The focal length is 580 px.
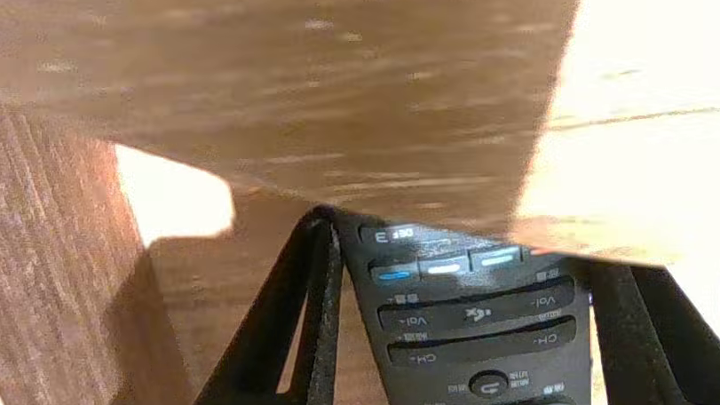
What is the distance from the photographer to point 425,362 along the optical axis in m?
0.124

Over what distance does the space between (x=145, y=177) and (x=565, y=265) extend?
101 millimetres

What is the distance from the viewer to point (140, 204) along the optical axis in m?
0.149

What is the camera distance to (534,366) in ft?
0.401

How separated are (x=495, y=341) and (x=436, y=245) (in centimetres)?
2.6

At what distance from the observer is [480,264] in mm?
114

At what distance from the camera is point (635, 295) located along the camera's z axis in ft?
0.310

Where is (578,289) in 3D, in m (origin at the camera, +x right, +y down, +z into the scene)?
(0.045, 0.018, 0.115)

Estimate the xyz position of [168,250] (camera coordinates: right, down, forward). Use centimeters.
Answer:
(-4.9, 1.2, 15.3)

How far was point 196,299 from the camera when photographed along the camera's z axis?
0.158 metres

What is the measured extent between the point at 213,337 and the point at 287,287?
6.6 centimetres

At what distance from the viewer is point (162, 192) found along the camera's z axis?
14.8cm

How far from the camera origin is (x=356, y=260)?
0.391 ft

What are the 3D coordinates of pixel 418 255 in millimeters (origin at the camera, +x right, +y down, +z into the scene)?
(12, 11, 116)

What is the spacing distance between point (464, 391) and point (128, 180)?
3.71 inches

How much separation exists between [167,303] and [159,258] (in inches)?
0.52

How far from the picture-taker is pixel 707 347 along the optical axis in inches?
3.23
